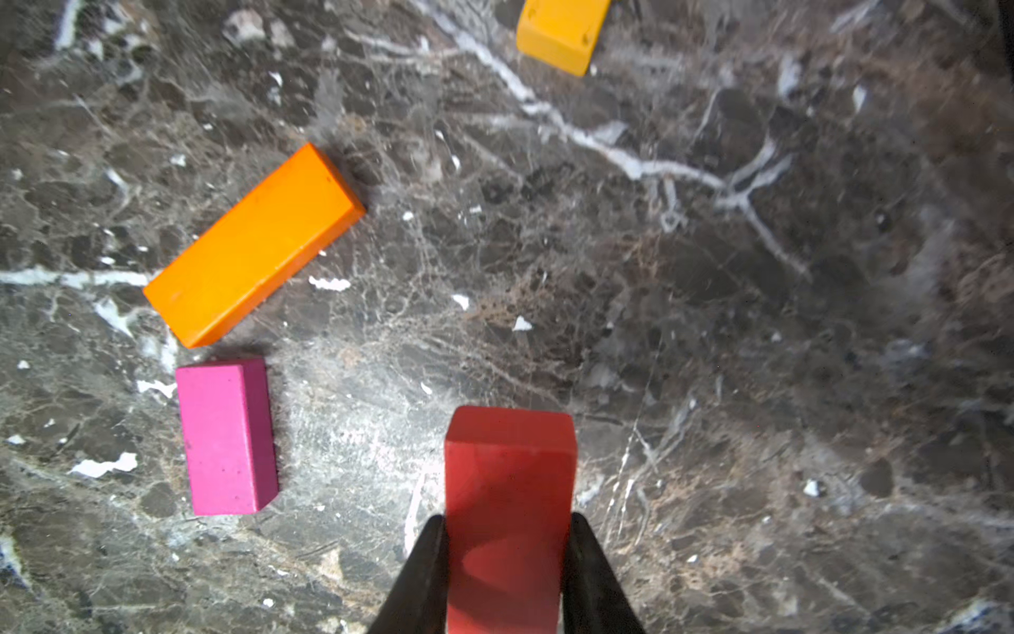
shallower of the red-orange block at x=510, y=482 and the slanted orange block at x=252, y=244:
The red-orange block
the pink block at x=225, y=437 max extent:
0.062 meters
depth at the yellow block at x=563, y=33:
0.132 meters
